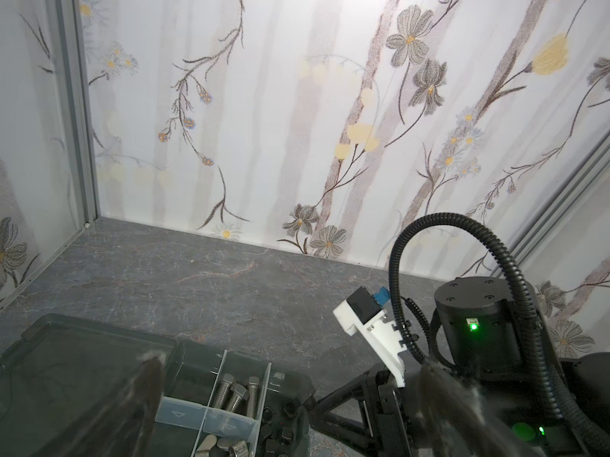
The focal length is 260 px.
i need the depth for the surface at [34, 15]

36 centimeters.

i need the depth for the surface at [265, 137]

57 centimeters.

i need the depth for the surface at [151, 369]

9 centimeters.

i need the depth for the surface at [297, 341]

48 centimeters.

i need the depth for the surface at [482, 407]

7 centimeters.

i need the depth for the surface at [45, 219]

46 centimeters.

